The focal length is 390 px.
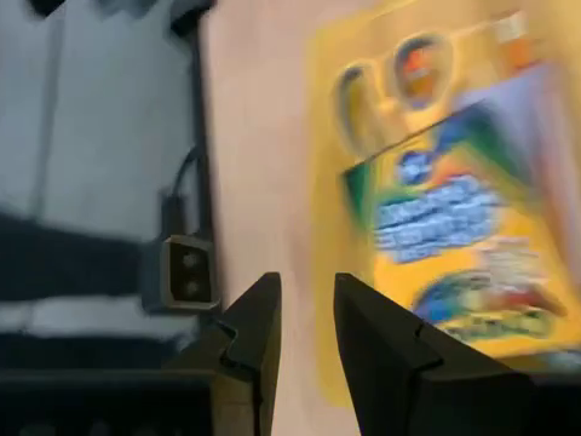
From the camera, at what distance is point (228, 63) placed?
32.6cm

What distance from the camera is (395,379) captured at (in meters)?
0.070

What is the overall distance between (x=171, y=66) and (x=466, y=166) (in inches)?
12.03

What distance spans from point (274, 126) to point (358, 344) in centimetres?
22.1

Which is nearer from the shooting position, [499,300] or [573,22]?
[499,300]

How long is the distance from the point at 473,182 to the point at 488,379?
0.141 metres

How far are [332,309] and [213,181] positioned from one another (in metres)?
0.137

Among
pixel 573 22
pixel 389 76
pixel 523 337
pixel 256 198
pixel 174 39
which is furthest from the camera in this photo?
pixel 174 39

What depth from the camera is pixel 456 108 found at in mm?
223

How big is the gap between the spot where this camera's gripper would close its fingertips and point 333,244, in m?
0.134

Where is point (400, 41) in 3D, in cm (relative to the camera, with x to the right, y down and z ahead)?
(6.9, -11.1, 25.2)

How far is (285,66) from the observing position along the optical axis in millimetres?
294

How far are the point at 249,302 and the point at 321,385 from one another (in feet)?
0.534

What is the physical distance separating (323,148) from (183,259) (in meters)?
0.116

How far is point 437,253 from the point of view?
0.173 m

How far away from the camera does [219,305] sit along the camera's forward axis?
26.9 cm

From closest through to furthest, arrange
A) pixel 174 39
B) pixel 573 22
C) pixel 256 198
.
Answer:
pixel 573 22 < pixel 256 198 < pixel 174 39

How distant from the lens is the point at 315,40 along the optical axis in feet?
0.938

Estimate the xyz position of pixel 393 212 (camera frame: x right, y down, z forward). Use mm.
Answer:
(48, -3, 186)

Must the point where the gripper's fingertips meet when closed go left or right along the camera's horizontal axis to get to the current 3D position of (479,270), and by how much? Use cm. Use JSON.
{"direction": "right", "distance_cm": 7.2}

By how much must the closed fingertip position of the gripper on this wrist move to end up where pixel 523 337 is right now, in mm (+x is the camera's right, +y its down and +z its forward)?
(83, 26, 44)

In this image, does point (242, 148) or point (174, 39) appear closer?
point (242, 148)

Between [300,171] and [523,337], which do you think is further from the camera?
[300,171]

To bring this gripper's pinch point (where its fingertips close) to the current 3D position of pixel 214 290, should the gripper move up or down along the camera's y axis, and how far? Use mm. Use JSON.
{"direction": "down", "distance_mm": 28}

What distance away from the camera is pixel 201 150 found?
31.7 cm

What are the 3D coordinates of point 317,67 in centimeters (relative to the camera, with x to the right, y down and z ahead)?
(1.9, -10.6, 27.9)

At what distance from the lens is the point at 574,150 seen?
0.192m
